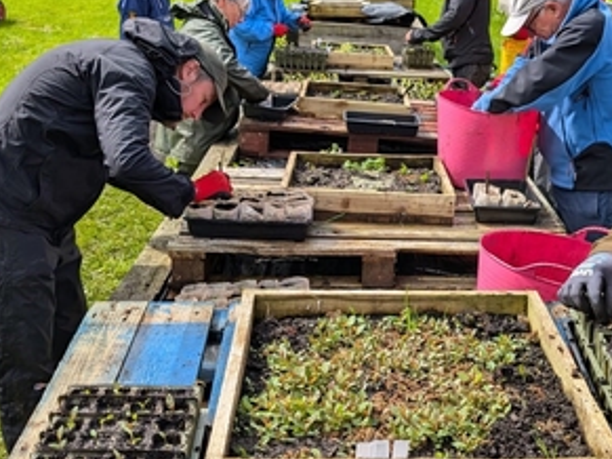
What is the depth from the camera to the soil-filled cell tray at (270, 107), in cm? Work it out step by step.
Opposite edges: (243, 108), (295, 107)
Real size across the view ≈ 33.0 cm
Apparent size = √((295 − 243)² + (108 − 107)²) = 52 px
Focal length ≈ 860 px
Distance from the camera = focal length × real size / apparent size = 860 × 33.0 / 52 = 545.8 cm
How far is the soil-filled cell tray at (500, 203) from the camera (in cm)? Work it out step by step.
Opposite edges: (470, 202), (541, 204)
Real size across the view ≈ 34.1 cm
Apparent size = √((541 − 470)² + (204 − 202)²) = 71 px
Distance from the camera = focal length × real size / apparent size = 860 × 34.1 / 71 = 413.0 cm
